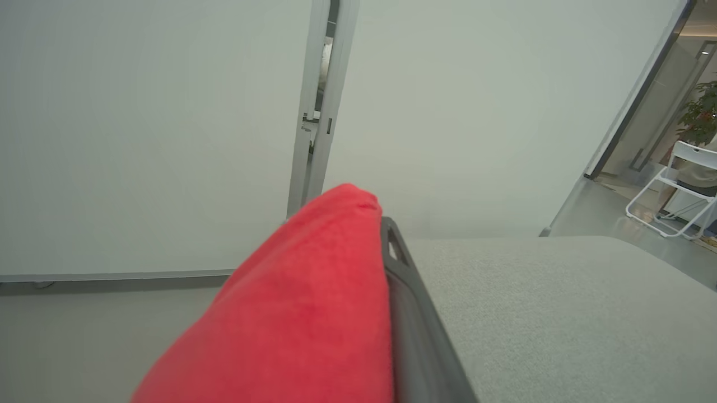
Of the spot at pixel (52, 285) and the spot at pixel (392, 58), the camera is closer to the spot at pixel (392, 58).
Of the spot at pixel (542, 380) and the spot at pixel (628, 37), the more remote from the camera is the spot at pixel (628, 37).
The 3D distance between the spot at pixel (52, 285) and the spot at pixel (168, 304) comes to 29.8 centimetres.
From the viewpoint of this photo, the spot at pixel (506, 164) is 80.8 centimetres away.
Along the camera's viewing axis, the spot at pixel (572, 109) is 76.9 centimetres out.
